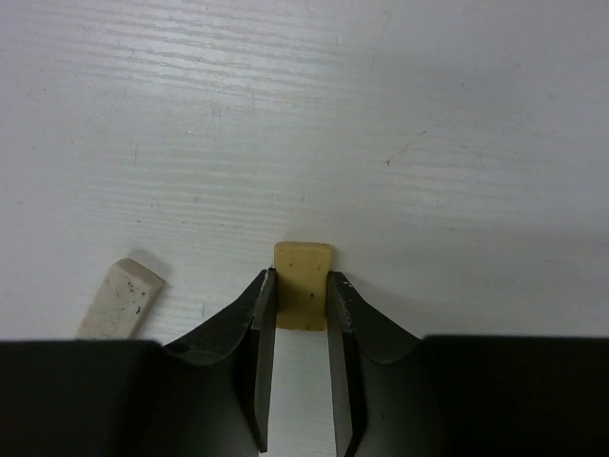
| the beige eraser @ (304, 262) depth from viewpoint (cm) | 14.3 |
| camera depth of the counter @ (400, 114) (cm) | 14.2 |
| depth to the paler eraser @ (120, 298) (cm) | 15.1 |
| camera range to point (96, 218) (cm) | 15.7 |
